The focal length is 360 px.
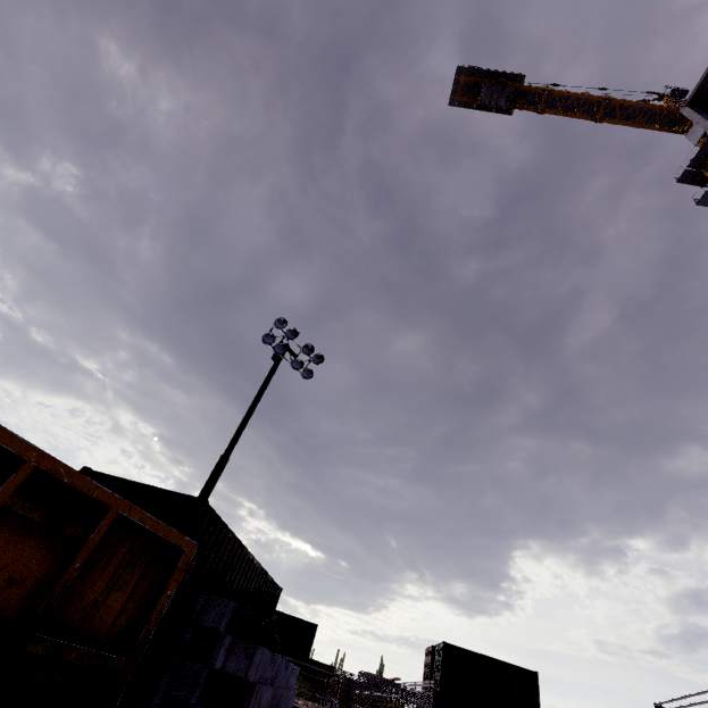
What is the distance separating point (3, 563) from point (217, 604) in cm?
367

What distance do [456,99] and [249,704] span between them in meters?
46.4

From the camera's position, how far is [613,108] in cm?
3523

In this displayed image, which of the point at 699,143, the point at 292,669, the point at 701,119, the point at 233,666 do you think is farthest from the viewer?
the point at 699,143

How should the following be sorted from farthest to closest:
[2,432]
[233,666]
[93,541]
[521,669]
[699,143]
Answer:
[699,143], [521,669], [233,666], [93,541], [2,432]

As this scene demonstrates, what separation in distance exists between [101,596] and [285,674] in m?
5.34

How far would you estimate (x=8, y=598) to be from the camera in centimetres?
261

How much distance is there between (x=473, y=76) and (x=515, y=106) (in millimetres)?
5123

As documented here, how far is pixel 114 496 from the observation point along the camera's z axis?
3.24 m

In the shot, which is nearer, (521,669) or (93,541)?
(93,541)

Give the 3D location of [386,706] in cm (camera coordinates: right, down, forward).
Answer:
(93, 996, 1027)

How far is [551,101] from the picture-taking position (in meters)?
36.0

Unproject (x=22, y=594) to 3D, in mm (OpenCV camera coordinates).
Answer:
(-2446, 1775, 2673)

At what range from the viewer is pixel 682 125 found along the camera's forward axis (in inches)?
1357

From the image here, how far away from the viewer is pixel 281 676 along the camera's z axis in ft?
20.9

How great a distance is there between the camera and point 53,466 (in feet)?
9.47

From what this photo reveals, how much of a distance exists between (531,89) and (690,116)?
24199 mm

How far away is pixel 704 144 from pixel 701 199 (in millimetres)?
5159

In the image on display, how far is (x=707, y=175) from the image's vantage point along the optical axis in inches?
1161

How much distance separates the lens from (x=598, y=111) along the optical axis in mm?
35575

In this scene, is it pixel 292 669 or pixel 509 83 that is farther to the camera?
pixel 509 83

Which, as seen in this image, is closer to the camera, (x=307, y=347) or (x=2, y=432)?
(x=2, y=432)

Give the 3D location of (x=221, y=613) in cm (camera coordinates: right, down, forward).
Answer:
(-197, 384, 539)
